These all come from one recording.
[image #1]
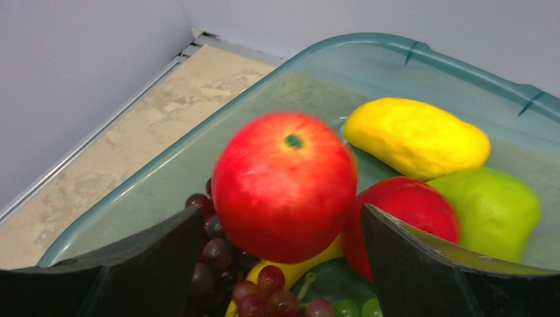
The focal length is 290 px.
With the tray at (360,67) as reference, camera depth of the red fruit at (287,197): closer.
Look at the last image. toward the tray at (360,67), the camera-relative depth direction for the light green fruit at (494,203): farther
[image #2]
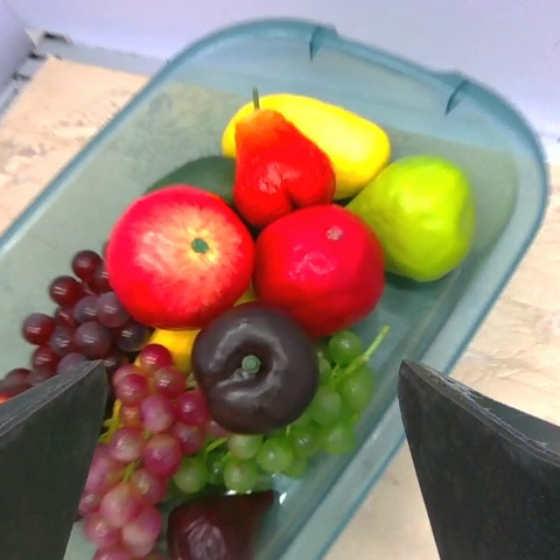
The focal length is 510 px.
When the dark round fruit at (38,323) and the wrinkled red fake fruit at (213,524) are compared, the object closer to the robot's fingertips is the wrinkled red fake fruit.
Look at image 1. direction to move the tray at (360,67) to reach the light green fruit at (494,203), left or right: right
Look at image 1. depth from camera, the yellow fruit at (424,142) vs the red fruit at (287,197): farther
